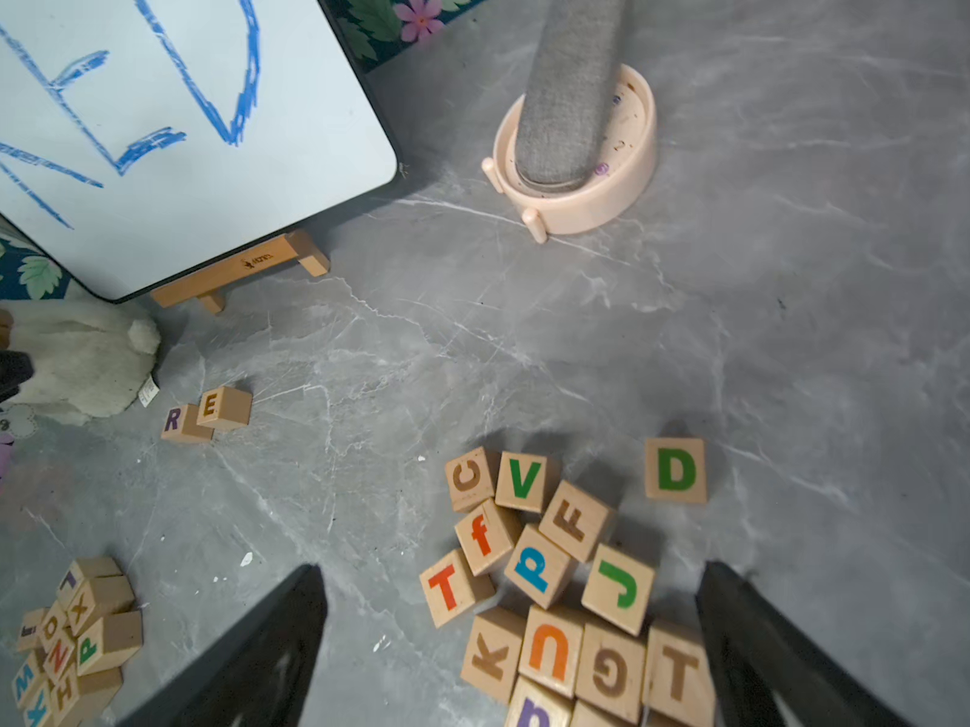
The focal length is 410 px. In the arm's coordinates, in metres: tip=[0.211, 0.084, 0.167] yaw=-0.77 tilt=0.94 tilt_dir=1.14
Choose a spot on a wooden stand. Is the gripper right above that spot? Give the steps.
Wooden stand: pixel (294, 246)
Going straight down, the gripper lands at: (610, 563)
Offset right in the image ≈ -0.258 m
Offset up in the image ≈ 0.240 m
Image right, in the arm's axes = (cos(yaw), sin(yaw)) = (cos(-0.77), sin(-0.77)) = (0.718, -0.696)
Image up, in the arm's axes = (-sin(yaw), cos(yaw)) = (0.696, 0.718)
Move = offset right · image right + offset up · image up = -0.258 · (0.718, -0.696) + 0.240 · (0.696, 0.718) = (-0.018, 0.352) m
New position = tip + move = (0.211, 0.084) + (-0.018, 0.352) = (0.193, 0.436) m
Length of the move = √((-0.018)² + 0.352²) = 0.352 m
Lined up (within 0.02 m)? 0.352 ≥ 0.02, so no
